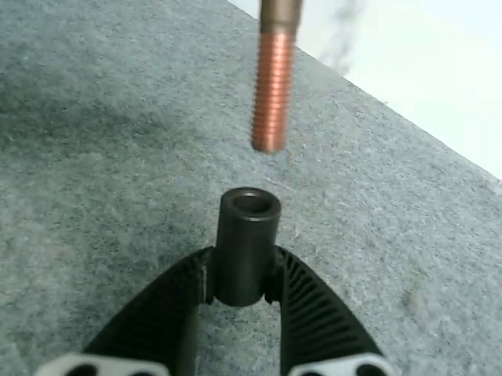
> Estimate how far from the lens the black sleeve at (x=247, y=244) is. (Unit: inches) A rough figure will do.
4
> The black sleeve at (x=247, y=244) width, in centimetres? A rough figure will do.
2
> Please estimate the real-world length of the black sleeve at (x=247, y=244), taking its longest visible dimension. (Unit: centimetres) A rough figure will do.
4
